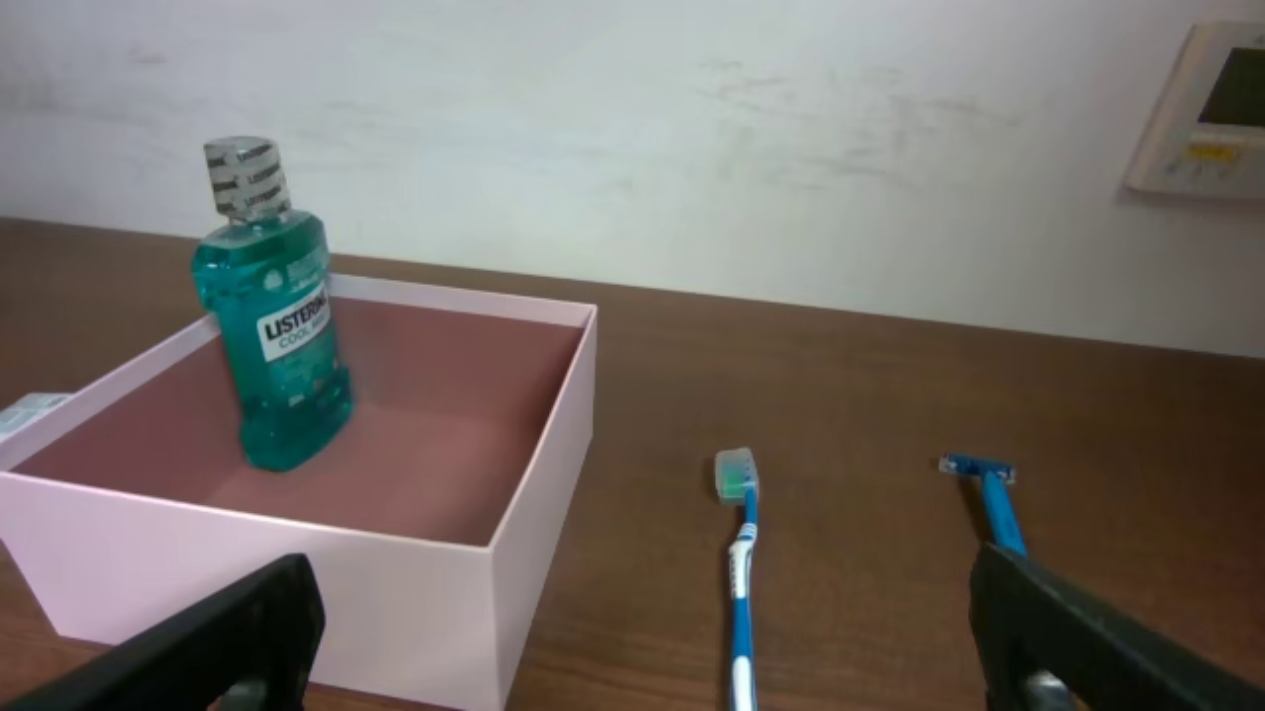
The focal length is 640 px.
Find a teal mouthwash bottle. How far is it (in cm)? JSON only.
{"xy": [261, 259], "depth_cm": 30.6}
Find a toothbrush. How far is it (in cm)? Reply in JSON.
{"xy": [736, 463], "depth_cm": 37.4}
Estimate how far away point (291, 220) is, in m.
0.323
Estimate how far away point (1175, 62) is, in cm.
48.8
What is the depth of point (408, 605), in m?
0.217
